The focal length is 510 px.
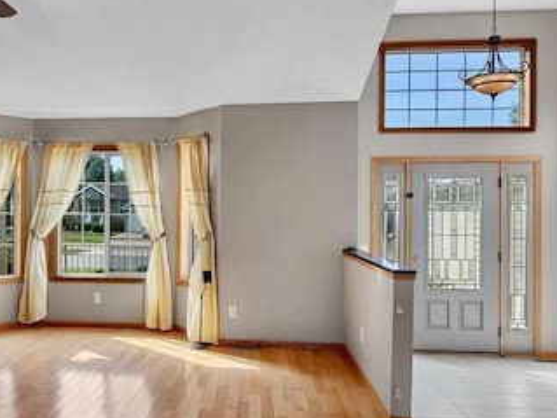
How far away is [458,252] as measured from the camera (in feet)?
18.9

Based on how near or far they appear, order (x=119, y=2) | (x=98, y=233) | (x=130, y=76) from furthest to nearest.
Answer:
1. (x=98, y=233)
2. (x=130, y=76)
3. (x=119, y=2)

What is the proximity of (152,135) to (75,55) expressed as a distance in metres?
1.56

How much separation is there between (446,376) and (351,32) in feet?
10.2

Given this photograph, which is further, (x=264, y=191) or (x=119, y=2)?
(x=264, y=191)

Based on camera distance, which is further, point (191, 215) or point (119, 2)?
point (191, 215)

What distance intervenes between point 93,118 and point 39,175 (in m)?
0.93

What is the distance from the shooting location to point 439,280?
5.74 metres

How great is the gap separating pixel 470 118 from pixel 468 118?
2cm

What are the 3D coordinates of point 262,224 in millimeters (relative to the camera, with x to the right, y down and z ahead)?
(-192, 157, 5158)

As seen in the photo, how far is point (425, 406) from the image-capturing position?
4.05 m

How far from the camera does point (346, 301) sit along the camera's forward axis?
503cm

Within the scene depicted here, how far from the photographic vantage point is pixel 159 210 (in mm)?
5552

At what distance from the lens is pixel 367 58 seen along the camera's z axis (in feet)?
14.6

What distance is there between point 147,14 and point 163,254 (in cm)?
263

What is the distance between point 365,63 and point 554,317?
336cm

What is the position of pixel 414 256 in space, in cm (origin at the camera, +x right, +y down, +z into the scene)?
(140, 50, 572)

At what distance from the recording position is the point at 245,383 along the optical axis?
3.97m

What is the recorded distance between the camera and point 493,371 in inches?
202

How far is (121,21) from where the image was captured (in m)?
3.83

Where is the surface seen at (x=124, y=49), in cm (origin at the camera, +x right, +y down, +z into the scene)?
(-131, -134, 418)

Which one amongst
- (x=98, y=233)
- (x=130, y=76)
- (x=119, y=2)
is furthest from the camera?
(x=98, y=233)

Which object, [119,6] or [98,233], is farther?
[98,233]
